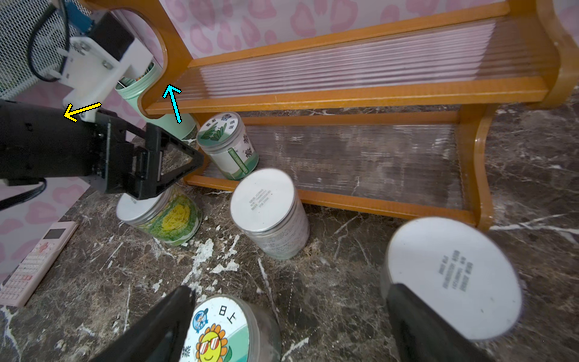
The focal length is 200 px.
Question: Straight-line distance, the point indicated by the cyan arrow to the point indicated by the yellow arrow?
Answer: roughly 231 mm

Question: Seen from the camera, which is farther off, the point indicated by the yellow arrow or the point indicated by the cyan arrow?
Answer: the point indicated by the cyan arrow

